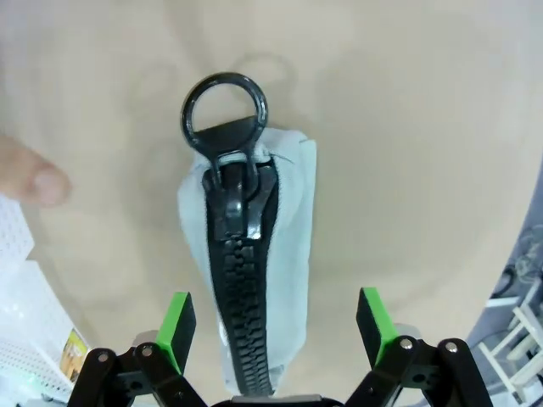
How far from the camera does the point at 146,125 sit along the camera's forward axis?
0.195 meters

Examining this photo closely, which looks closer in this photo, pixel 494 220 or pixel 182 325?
pixel 182 325

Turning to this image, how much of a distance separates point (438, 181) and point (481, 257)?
0.355ft

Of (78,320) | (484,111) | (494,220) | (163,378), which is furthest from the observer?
(78,320)

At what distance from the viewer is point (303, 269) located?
244 millimetres

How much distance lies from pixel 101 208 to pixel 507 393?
3999 mm

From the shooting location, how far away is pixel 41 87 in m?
0.176

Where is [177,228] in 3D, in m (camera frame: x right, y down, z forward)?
(-0.075, 0.016, 0.236)

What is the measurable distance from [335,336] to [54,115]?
330 mm

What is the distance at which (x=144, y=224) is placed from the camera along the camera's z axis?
235mm

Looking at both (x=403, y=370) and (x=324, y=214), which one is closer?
(x=403, y=370)

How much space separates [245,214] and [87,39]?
16.7 centimetres

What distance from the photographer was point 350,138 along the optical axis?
0.652 feet

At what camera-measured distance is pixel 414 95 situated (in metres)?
0.182

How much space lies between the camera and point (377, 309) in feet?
0.374

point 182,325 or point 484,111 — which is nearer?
point 182,325

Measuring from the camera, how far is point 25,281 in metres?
0.238

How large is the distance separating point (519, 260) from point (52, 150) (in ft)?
6.736

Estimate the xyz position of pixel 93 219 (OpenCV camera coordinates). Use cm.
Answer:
(-15.3, 1.0, 23.4)

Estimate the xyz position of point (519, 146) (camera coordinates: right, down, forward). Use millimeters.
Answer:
(203, -51, 193)

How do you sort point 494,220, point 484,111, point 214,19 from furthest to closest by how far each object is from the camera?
point 494,220, point 484,111, point 214,19

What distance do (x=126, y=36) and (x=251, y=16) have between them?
8.3cm

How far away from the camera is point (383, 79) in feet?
0.584
